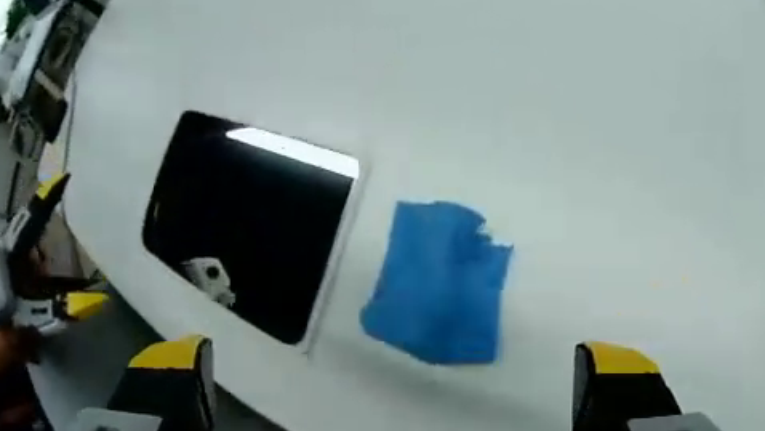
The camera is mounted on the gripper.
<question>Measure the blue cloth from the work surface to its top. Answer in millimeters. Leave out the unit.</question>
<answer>26</answer>
